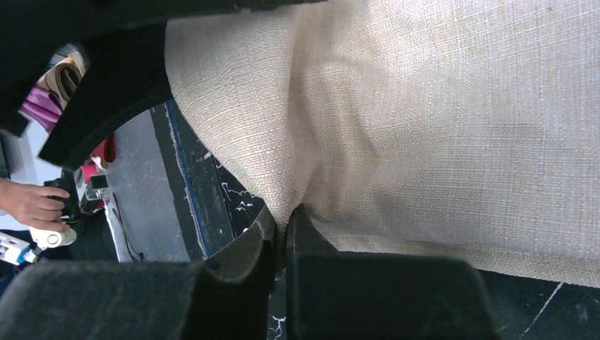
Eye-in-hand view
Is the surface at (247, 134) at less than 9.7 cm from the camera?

no

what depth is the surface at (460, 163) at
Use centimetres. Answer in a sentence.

The estimated depth of the surface at (460, 163) from the camera is 12.3 cm.

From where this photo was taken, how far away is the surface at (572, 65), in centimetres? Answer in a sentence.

The surface at (572, 65) is at a depth of 9.7 cm.

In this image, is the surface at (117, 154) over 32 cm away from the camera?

yes

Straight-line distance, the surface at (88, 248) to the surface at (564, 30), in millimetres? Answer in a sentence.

The surface at (88, 248) and the surface at (564, 30) are 993 mm apart.

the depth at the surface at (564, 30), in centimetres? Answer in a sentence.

From where the picture was taken, the surface at (564, 30) is about 9.7 cm away.

